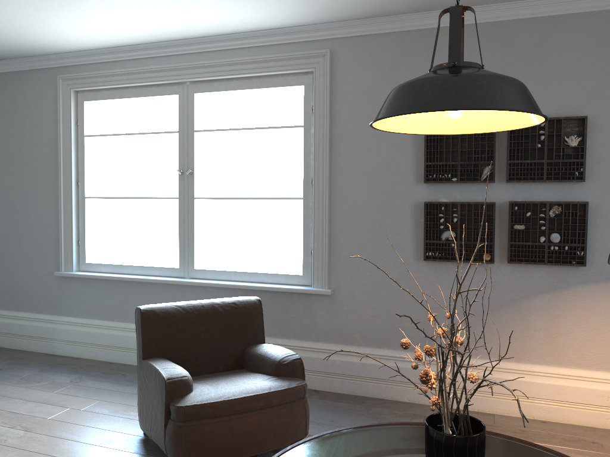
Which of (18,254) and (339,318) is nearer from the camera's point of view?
(339,318)

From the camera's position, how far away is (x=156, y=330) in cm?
313

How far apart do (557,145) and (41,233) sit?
4.43 meters

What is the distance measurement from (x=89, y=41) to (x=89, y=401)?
2.84 metres

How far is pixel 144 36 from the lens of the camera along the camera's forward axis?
4.20m

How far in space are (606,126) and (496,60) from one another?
813 millimetres

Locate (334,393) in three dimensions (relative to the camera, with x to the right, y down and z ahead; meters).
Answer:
(0.22, 1.26, 3.96)

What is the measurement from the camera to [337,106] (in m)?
3.93

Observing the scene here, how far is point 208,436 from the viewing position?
2.57 m

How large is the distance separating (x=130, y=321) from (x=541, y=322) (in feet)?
10.9

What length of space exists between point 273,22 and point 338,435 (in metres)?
2.92

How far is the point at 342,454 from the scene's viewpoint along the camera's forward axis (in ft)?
6.49

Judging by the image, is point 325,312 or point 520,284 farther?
point 325,312

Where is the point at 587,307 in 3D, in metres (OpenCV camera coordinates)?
(1.82, 0.53, 3.41)

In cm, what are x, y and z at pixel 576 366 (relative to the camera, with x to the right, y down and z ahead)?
(177, 92, 345)

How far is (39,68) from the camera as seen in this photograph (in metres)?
4.88

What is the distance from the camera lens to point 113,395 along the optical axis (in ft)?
12.7

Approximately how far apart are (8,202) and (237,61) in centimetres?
273

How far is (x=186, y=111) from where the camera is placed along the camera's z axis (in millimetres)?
4406

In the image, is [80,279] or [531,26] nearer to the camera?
[531,26]

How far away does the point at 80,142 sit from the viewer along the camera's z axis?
481 centimetres

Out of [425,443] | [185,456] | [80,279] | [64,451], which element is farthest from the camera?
[80,279]

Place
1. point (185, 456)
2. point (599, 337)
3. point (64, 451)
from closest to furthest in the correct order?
1. point (185, 456)
2. point (64, 451)
3. point (599, 337)
